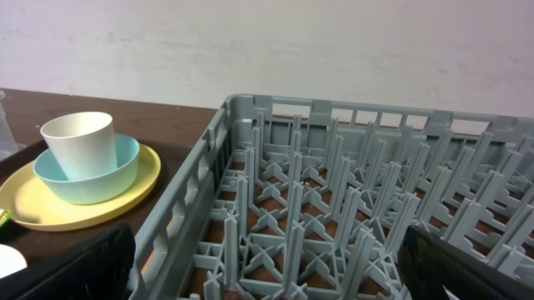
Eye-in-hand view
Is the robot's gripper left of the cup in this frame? Nope
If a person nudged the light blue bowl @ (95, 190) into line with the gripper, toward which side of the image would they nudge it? right
